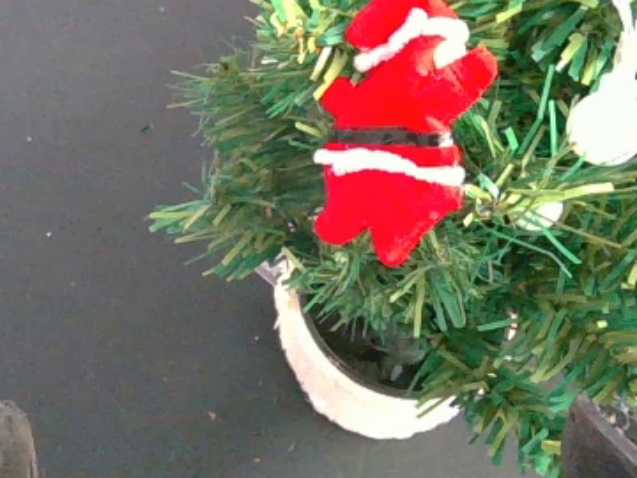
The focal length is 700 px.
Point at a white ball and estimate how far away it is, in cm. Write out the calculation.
Pixel: (607, 126)
Edges: (588, 98), (628, 158)
Size in pixels = √((628 - 588)² + (158 - 98)²) = 72 px
Actual size ≈ 1.4 cm
Depth = focal length · actual size / size in pixels = 700 · 1.4 / 72 = 13.6 cm
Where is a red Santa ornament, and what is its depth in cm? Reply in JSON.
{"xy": [391, 160], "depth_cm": 14.3}
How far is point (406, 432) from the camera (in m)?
0.336
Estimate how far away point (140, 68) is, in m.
0.481
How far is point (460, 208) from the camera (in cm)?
14.0
